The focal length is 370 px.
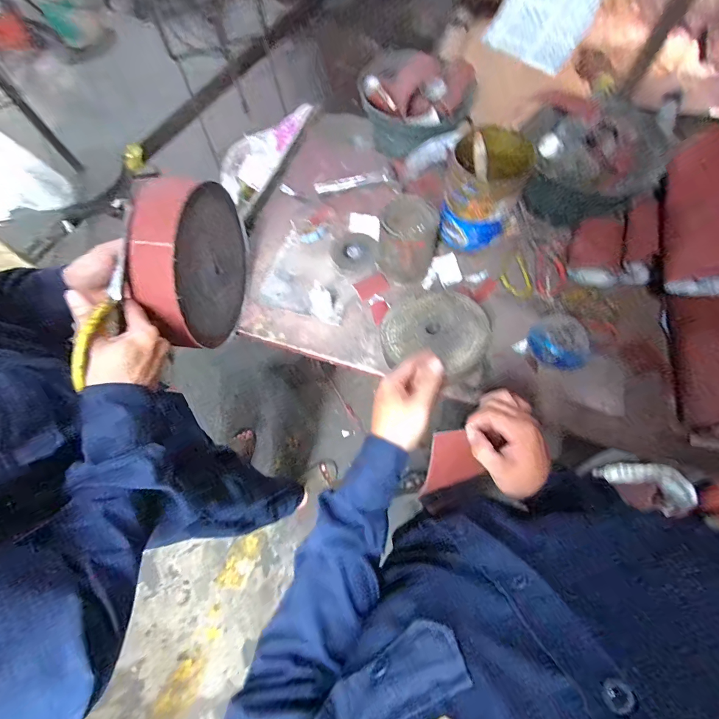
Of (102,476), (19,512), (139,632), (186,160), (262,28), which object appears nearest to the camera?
(19,512)

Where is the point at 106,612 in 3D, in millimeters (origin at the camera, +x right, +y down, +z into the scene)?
(-214, 214, 316)

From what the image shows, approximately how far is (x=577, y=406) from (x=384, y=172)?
22.78 inches

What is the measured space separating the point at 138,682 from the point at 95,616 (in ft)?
4.791

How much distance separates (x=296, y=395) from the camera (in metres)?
1.620

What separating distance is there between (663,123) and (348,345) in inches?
26.90

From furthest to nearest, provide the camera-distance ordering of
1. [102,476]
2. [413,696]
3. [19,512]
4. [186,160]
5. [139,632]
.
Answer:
1. [186,160]
2. [139,632]
3. [102,476]
4. [19,512]
5. [413,696]

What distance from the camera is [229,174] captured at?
971 millimetres

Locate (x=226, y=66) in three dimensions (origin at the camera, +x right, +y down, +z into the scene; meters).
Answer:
(-0.592, -1.305, 1.663)

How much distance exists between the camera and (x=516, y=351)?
62.8cm

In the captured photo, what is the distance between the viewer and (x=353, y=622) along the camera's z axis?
13.52 inches

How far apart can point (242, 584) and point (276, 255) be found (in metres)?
1.235

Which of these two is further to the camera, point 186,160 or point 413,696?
point 186,160

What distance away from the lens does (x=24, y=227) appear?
6.018 ft

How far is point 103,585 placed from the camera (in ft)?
1.057

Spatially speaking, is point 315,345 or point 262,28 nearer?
point 315,345

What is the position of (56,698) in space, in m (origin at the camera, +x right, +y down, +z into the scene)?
(-0.228, 0.256, 0.282)

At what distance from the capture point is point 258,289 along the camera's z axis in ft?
2.307

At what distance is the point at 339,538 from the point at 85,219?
253.3 centimetres

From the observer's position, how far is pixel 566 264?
0.680m

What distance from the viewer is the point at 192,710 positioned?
4.059 feet

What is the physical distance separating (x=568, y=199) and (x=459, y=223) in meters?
0.198

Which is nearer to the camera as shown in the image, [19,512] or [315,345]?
[19,512]
